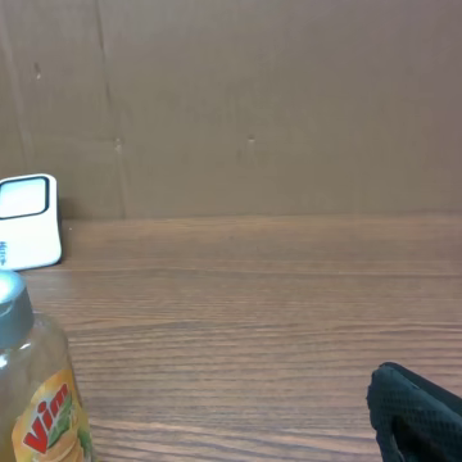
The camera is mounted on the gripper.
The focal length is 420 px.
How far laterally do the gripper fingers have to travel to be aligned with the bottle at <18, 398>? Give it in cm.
left 7 centimeters
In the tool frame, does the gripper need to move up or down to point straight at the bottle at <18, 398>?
down
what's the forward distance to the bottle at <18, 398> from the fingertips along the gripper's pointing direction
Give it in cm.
7 centimeters
